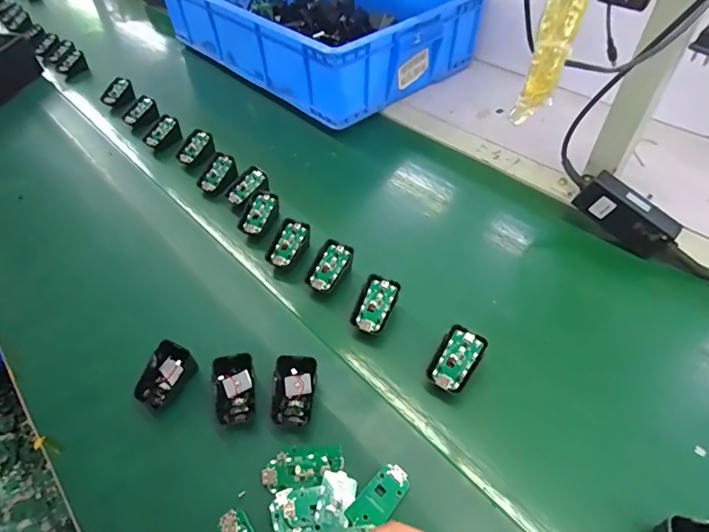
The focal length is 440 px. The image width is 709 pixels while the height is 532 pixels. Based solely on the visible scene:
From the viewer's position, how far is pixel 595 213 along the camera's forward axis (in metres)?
0.588

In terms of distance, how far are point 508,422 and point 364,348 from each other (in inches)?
6.87

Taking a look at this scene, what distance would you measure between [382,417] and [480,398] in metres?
0.121

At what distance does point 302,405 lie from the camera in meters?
0.451

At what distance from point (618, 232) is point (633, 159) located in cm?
18.5

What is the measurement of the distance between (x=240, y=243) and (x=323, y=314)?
18.1cm

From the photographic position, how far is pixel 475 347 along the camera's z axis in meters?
0.475

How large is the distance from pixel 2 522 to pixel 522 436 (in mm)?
794

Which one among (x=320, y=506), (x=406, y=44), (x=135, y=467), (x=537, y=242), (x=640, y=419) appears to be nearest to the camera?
(x=320, y=506)

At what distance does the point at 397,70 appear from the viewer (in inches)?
32.02

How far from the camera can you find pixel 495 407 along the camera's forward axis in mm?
499

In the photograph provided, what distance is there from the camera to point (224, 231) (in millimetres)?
665

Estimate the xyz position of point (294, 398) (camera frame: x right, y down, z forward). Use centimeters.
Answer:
(-6.3, 13.6, 45.3)

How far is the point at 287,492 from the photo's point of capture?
1.303 feet

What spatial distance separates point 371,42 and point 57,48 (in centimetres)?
85.6

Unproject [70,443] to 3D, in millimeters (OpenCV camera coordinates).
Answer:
(-302, 189, 454)

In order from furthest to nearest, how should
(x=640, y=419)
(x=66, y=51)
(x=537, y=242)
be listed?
(x=66, y=51) > (x=537, y=242) > (x=640, y=419)

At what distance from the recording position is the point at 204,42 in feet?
3.294

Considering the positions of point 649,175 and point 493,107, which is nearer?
point 649,175

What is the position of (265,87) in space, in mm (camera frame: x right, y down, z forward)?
(-186, -372, 909)

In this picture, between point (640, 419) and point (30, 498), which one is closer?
point (640, 419)

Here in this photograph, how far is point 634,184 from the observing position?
66.5 cm

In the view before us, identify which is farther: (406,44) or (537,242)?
(406,44)
